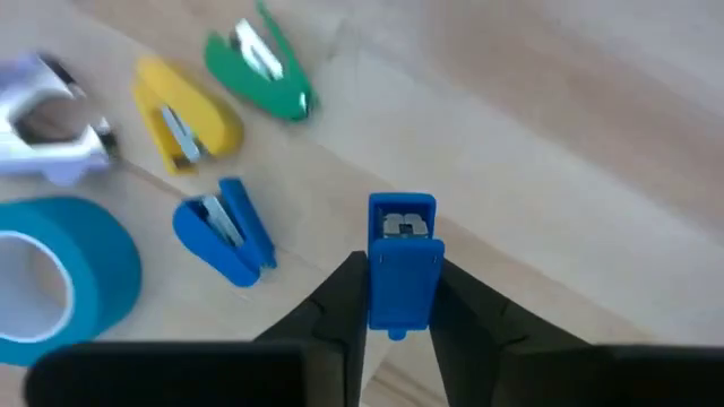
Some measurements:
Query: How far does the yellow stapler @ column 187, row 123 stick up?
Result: 0.6 in.
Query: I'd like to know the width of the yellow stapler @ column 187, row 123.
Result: 1.0 in.
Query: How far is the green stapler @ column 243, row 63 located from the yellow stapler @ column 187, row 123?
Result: 1.1 in.
